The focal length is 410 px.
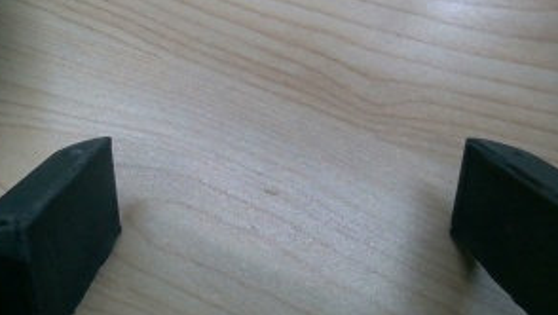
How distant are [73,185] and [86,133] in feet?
0.147

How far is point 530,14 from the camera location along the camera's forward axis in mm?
137

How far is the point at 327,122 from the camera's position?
0.376 ft

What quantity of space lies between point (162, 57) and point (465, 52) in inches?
3.64

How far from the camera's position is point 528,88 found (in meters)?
0.123

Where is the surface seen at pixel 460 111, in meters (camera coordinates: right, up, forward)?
(0.051, 0.013, 0.119)

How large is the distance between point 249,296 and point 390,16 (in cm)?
9.6

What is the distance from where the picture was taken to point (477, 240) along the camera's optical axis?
0.085 metres

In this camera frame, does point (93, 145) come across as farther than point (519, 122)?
No

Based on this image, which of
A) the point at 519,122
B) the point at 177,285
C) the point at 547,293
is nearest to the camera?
the point at 547,293

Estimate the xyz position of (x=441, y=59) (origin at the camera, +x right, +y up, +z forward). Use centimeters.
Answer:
(4.9, 3.0, 12.6)

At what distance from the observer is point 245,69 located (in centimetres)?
12.1

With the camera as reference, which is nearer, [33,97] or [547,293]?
[547,293]

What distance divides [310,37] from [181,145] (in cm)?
5.3

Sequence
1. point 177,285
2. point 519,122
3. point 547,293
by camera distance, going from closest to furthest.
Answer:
point 547,293, point 177,285, point 519,122

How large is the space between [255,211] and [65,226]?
0.152 feet

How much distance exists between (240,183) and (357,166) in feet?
0.102

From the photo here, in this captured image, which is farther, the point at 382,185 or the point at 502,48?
the point at 502,48

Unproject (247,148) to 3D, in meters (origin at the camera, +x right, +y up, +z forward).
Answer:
(-0.009, 0.002, 0.110)

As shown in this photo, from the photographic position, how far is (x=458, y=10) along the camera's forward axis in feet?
0.445

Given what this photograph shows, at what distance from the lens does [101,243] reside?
3.37 inches

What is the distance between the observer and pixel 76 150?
78 mm

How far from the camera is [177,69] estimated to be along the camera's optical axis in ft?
0.392
